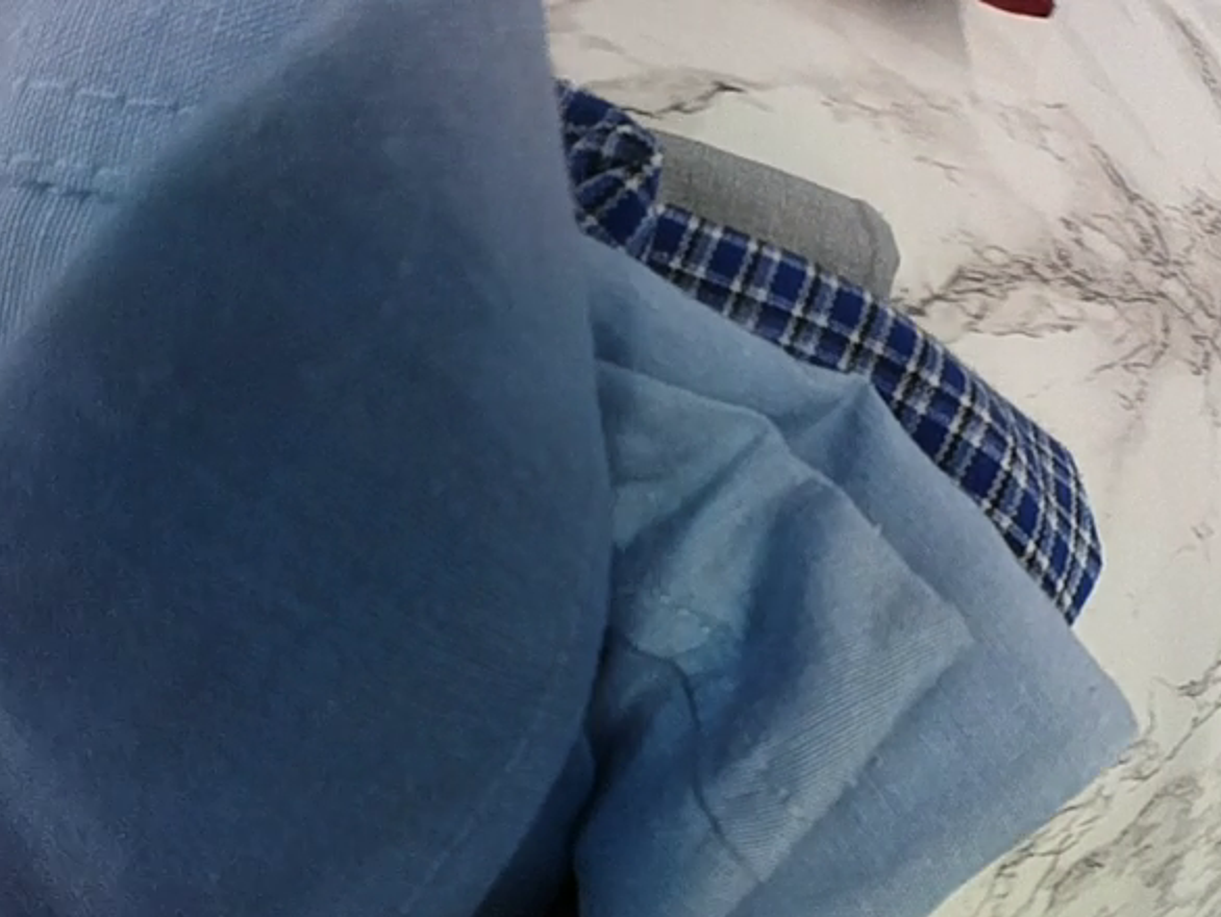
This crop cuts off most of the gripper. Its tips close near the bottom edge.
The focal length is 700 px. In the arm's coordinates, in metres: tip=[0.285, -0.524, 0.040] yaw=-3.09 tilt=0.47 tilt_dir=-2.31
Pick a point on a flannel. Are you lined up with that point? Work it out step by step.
Flannel: at (828, 321)
Spot straight below the gripper: (618, 797)
Offset right in the picture ≈ 0.016 m
Offset up in the picture ≈ 0.076 m
Picture right, in the arm's axes = (cos(yaw), sin(yaw)) = (cos(-3.09), sin(-3.09)) = (-0.999, -0.052)
Picture up, in the arm's axes = (-sin(yaw), cos(yaw)) = (0.052, -0.999)
Move = offset right × picture right + offset up × picture up = 0.016 × (-0.999, -0.052) + 0.076 × (0.052, -0.999) = (-0.012, -0.077) m
Target = tip + move = (0.285, -0.524) + (-0.012, -0.077) = (0.273, -0.601) m
Distance to move = √((-0.012)² + (-0.077)²) = 0.078 m
Lined up (within 0.02 m)? 0.078 ≥ 0.02, so no
